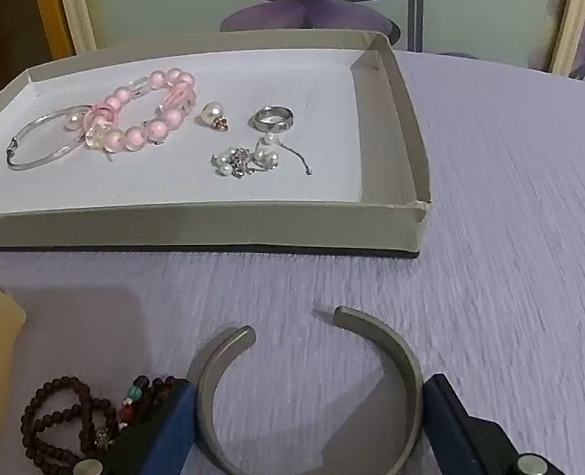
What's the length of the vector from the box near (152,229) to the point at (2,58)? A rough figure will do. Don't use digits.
one hundred ninety-nine centimetres
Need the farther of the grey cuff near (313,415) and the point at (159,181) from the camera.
the point at (159,181)
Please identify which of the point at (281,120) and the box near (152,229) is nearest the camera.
the box near (152,229)
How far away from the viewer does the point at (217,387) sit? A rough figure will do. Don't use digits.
twelve centimetres
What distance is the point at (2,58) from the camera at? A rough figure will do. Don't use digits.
one hundred forty-three centimetres
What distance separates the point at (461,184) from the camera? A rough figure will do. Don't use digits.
nineteen centimetres
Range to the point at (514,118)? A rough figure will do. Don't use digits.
twenty-four centimetres
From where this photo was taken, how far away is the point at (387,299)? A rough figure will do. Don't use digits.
fifteen centimetres
